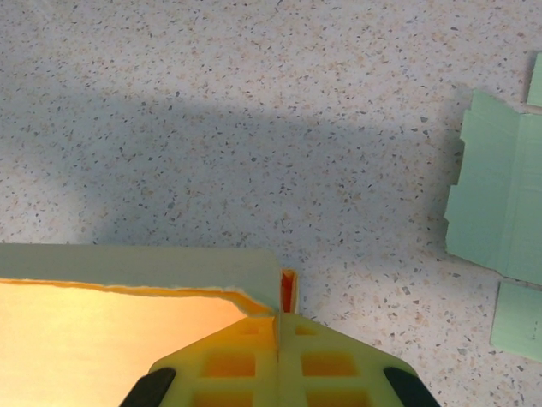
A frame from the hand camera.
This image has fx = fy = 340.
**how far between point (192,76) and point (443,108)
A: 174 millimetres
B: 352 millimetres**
A

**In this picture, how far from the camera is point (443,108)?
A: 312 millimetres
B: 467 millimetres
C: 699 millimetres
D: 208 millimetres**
D

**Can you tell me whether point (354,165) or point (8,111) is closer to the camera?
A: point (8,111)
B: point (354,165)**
B

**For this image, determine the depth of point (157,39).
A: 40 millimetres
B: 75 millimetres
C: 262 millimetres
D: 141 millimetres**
C

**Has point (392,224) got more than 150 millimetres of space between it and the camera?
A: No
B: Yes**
B

